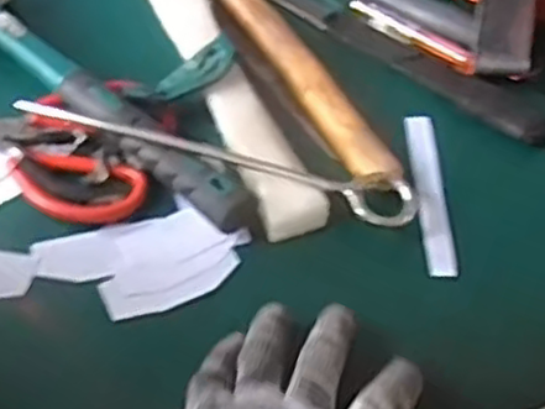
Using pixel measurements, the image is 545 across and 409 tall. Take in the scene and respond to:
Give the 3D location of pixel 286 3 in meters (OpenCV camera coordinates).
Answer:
(0.009, -0.133, 0.567)

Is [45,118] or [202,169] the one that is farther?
[45,118]

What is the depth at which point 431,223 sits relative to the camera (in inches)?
18.20

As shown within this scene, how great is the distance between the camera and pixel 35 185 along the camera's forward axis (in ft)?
1.554

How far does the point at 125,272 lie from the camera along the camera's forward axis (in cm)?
44.3

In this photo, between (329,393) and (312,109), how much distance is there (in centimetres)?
18.6

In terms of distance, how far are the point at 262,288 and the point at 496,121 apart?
0.169 meters

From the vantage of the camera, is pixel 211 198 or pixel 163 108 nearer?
pixel 211 198

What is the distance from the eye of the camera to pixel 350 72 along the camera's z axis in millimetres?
527

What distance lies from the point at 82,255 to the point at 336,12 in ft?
0.786

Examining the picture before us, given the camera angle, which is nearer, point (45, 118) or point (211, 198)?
point (211, 198)

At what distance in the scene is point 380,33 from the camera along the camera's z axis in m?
0.547

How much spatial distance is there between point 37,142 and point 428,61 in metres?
0.239

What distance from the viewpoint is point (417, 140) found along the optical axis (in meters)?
0.495

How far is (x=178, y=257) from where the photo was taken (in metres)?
0.449

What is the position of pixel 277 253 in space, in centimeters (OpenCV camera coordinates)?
(0.3, 2.6, 45.6)

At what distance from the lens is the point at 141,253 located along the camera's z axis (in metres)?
0.449

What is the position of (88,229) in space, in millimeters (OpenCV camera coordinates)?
(-99, 13, 460)

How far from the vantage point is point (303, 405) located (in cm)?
35.7

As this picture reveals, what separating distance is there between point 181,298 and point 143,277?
0.023m

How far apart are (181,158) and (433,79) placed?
16.4 centimetres
